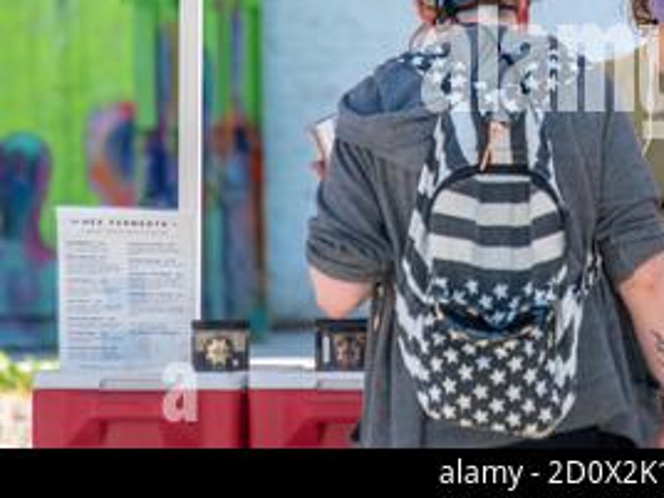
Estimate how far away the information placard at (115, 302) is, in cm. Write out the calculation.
Opposite edges: (120, 207), (120, 377)
Physical size ≈ 34.8 cm
Apparent size = 377 - 207 = 170 px
Focal length ≈ 3570 px
Depth = focal length × physical size / apparent size = 3570 × 34.8 / 170 = 730.8 cm
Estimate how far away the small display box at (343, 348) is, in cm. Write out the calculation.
Opposite edges: (314, 343), (366, 343)
Physical size ≈ 10.5 cm
Apparent size = 366 - 314 = 52 px
Depth = focal length × physical size / apparent size = 3570 × 10.5 / 52 = 720.9 cm
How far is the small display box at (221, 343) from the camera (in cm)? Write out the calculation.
Opposite edges: (191, 346), (250, 346)
Physical size ≈ 11.8 cm
Apparent size = 250 - 191 = 59 px
Depth = focal length × physical size / apparent size = 3570 × 11.8 / 59 = 714.0 cm
